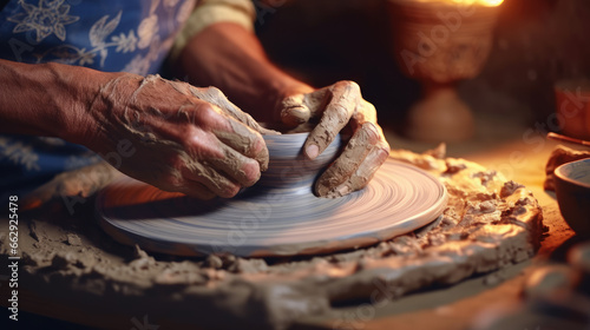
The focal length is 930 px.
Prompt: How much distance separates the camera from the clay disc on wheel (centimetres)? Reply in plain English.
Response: It's about 77.8 centimetres away.

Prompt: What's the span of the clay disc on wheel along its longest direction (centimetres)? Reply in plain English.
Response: 28.5 centimetres.

